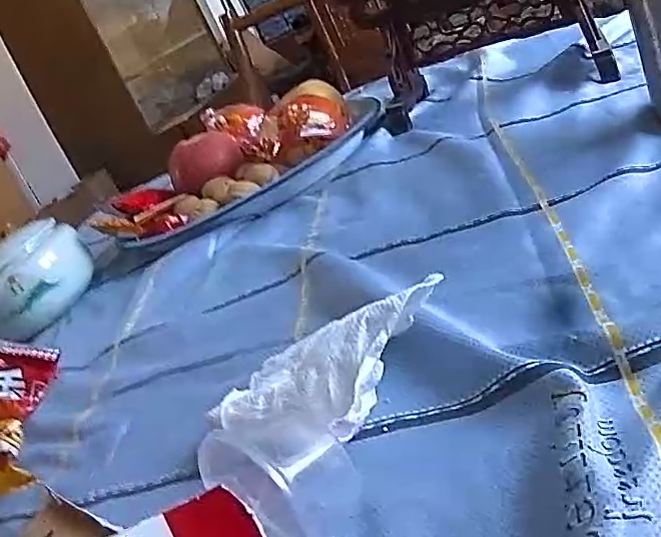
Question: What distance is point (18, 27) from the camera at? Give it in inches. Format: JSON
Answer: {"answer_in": 88.4}

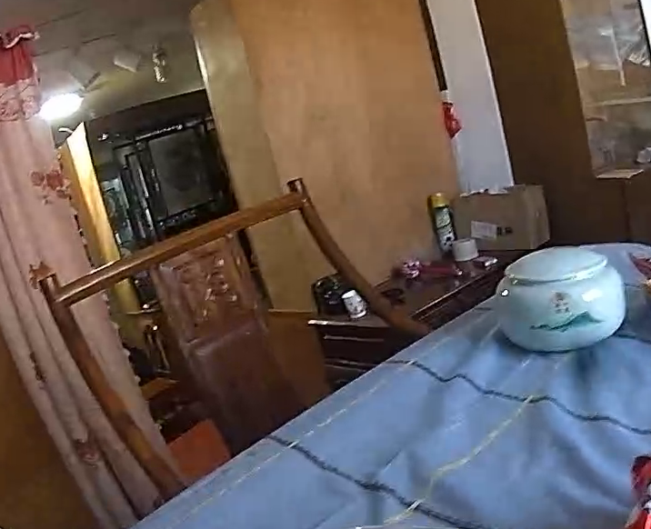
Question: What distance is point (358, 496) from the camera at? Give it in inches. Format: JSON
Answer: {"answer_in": 15.3}

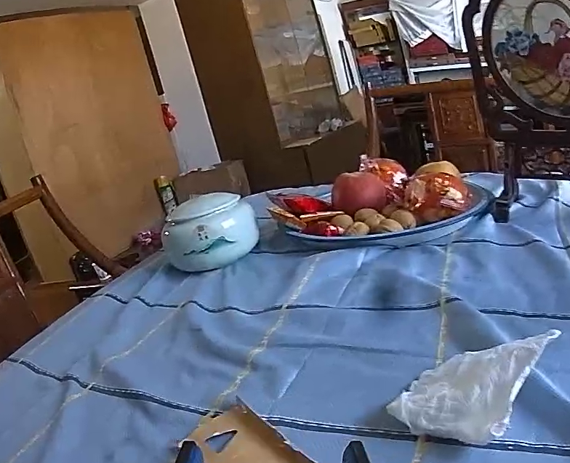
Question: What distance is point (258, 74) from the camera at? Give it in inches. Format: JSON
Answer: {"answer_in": 96.2}

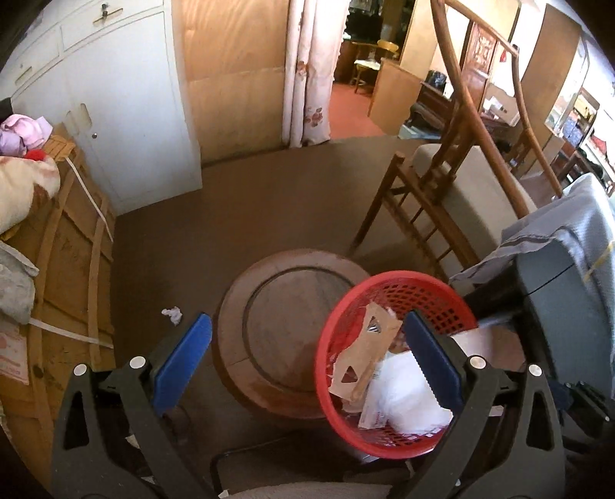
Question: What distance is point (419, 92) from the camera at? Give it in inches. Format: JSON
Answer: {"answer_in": 54.4}

